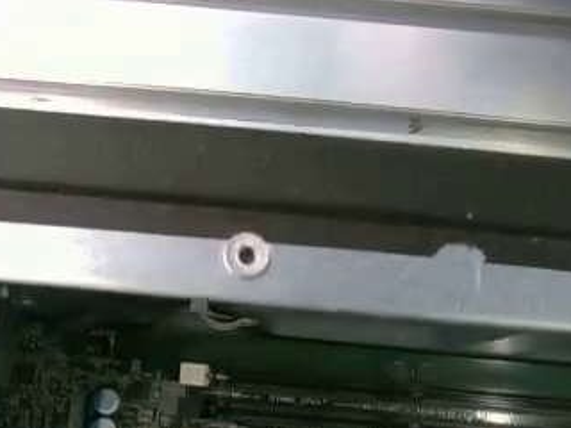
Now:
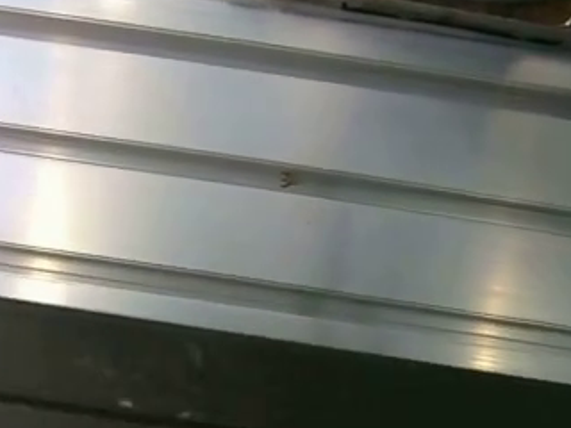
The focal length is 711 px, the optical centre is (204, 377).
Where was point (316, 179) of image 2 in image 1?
[445, 122]
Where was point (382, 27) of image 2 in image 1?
out of view
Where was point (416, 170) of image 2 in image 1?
[539, 108]
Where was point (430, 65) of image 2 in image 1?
[548, 7]
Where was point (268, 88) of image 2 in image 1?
[397, 38]
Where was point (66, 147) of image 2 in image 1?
[210, 104]
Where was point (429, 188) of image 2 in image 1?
[552, 124]
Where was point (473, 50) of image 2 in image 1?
out of view
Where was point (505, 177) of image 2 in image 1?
out of view
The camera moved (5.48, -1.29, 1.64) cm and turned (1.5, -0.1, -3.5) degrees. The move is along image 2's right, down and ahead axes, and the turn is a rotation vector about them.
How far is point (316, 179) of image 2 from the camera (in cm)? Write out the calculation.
Match in image 1: (445, 122)
Lens distortion: small
With the camera's turn undone = (445, 122) rotated by (-1.5, 0.1, 3.5) degrees = (459, 158)
Parallax in x = 459 - 316 = 143 px
Pixels from centre = 459 - 204 = 255 px
Depth = (focal length * move right - pixels from centre * move ahead) / parallax = (711 * 5.48 - 255 * 1.64) / 143 = (3896.28 - 418.2) / 143 = 3478.08 / 143 = 24.3 cm
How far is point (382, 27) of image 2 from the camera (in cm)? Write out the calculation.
Match in image 1: out of view, so can't triangulate
Estimated depth ≈ 23.8 cm
